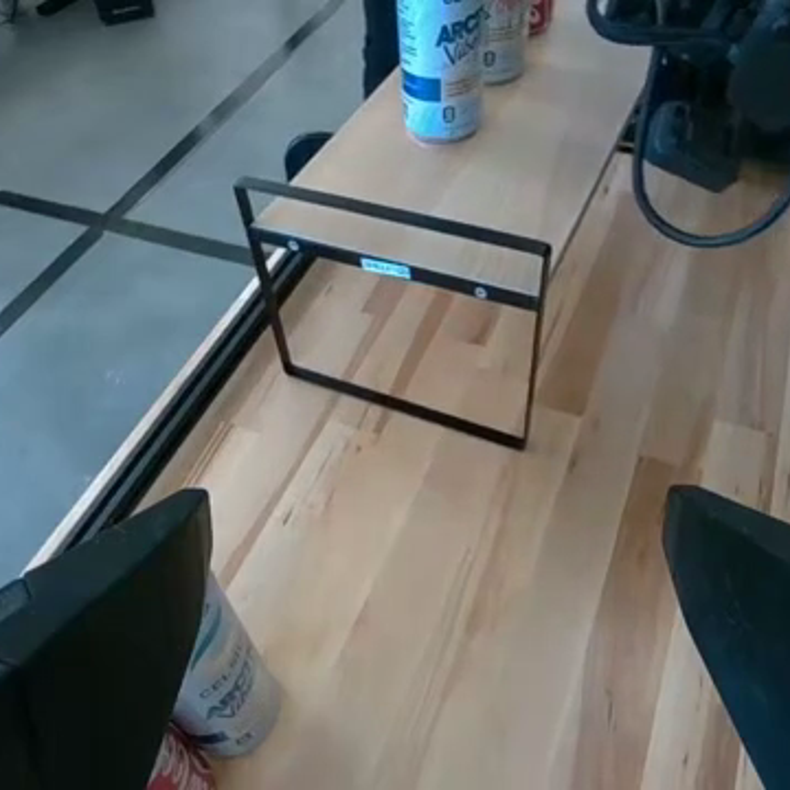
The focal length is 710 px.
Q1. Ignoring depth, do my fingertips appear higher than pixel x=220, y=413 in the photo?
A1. No.

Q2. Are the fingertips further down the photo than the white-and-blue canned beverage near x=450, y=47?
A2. Yes.

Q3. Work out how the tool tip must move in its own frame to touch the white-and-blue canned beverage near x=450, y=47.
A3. 3.7 cm right / 11.5 cm up / 41.7 cm forward.

